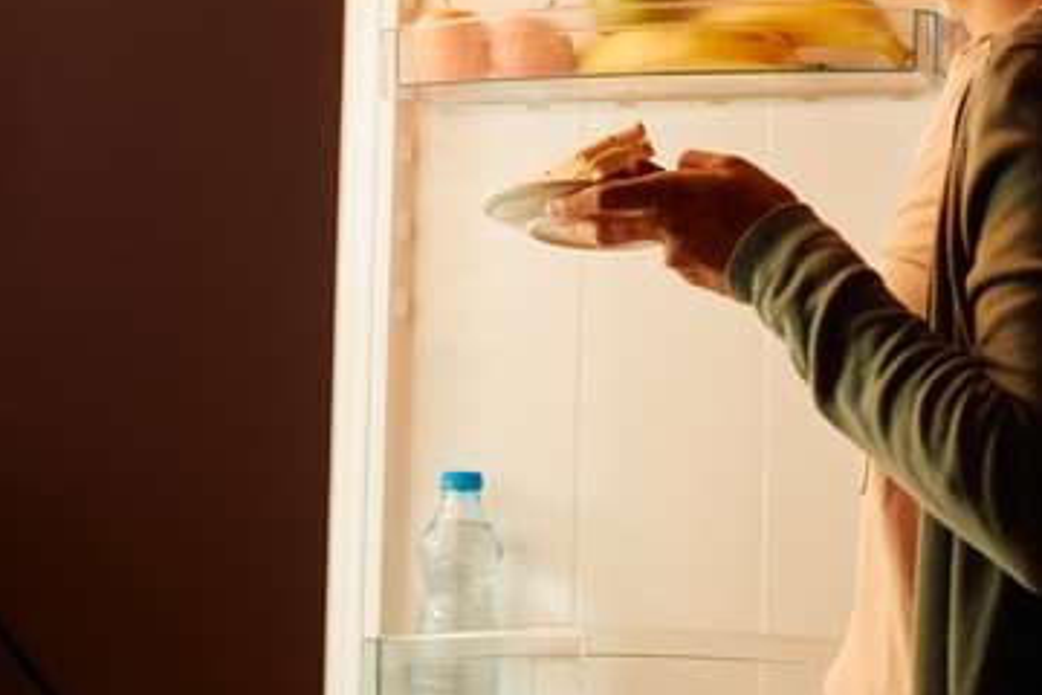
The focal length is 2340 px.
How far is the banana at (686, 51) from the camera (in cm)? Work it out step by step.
Endpoints: (582, 52), (791, 45)
Actual span ≈ 15.6 cm
Apparent span = √((791 - 582)² + (52 - 45)²) = 209 px
Distance from the camera = focal length × actual span / apparent span = 2340 × 15.6 / 209 = 174.7 cm
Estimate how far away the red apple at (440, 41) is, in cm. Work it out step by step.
Endpoints: (400, 46), (490, 46)
Actual span ≈ 6.9 cm
Apparent span = 490 - 400 = 90 px
Distance from the camera = focal length × actual span / apparent span = 2340 × 6.9 / 90 = 179.4 cm
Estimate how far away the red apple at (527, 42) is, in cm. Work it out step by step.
Endpoints: (489, 46), (575, 46)
Actual span ≈ 6.5 cm
Apparent span = 575 - 489 = 86 px
Distance from the camera = focal length × actual span / apparent span = 2340 × 6.5 / 86 = 176.9 cm
